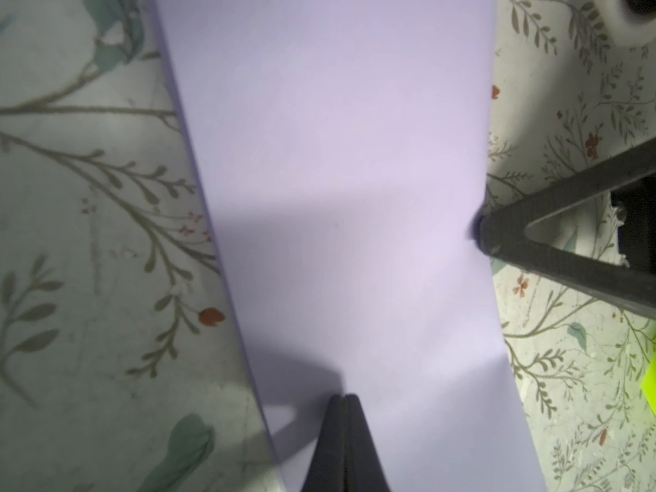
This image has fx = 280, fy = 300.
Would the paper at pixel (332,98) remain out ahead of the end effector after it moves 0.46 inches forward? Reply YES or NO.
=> YES
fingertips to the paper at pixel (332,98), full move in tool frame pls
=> left by 0.1 inches / up by 3.5 inches / forward by 1.0 inches
